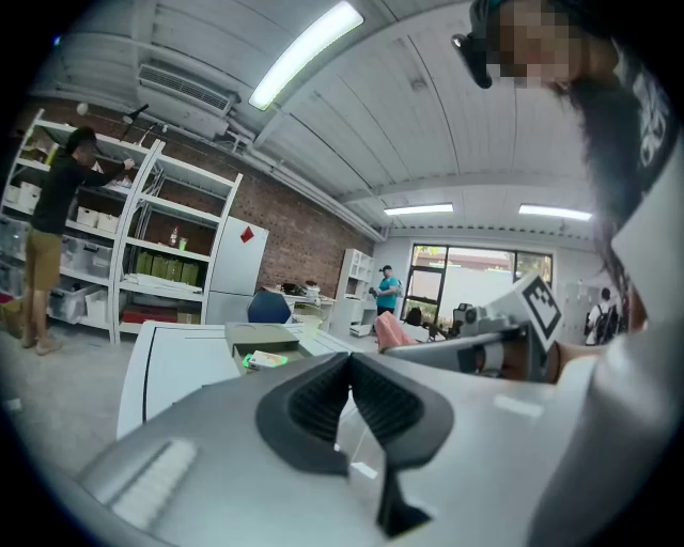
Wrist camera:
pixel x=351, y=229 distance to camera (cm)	404.5
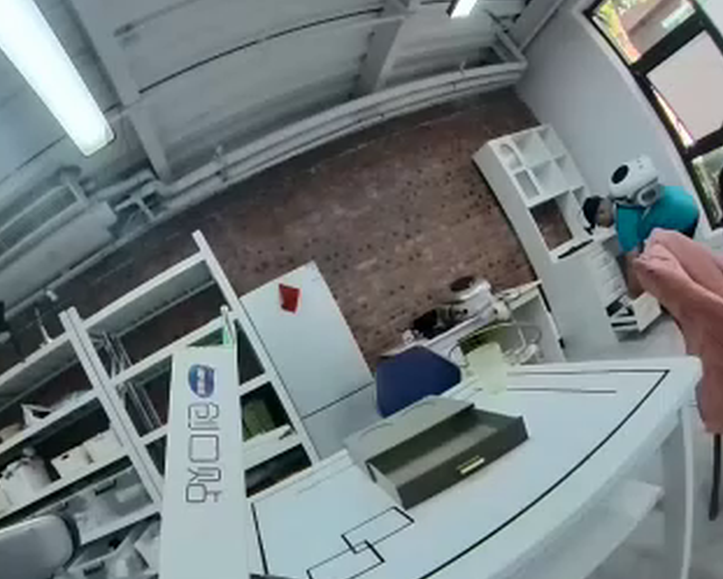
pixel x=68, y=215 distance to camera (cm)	189.0
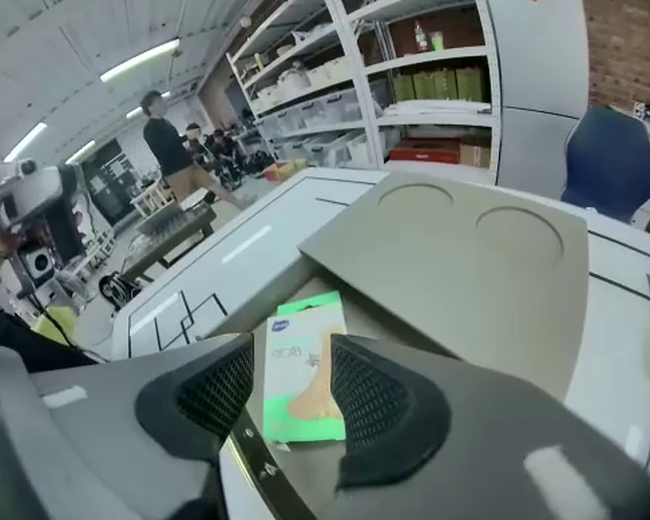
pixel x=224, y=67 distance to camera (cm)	284.2
